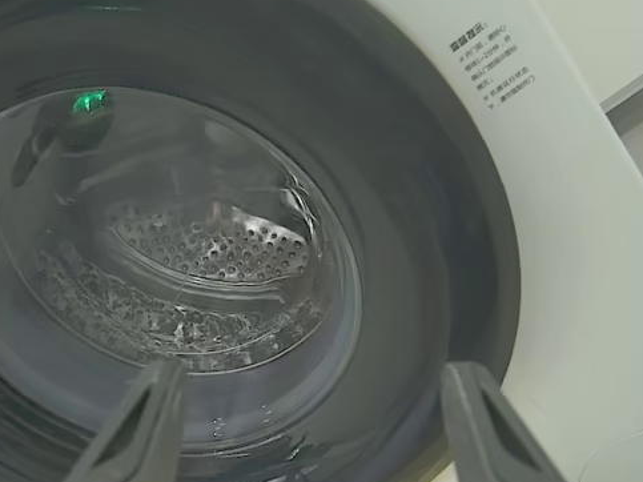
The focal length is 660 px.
The spot at pixel column 184, row 56 has a depth from the camera of 13.2 inches.
From where the picture was taken, the washing machine at column 617, row 281 is about 16.5 inches away.
As for the spot at pixel column 599, row 76 and the spot at pixel column 318, row 173, the farther away is the spot at pixel column 599, row 76.
The camera's distance to the spot at pixel column 245, row 462 comes out to 19.1 inches.
The spot at pixel column 543, row 120 has a depth from the camera of 14.6 inches.
From the lens, the spot at pixel column 380, row 349 is about 16.7 inches away.
The actual distance between the spot at pixel column 543, row 120 and the washing machine at column 617, row 281 is close to 4.8 inches.
The range from the camera to the spot at pixel column 117, row 97 is 14.8 inches.
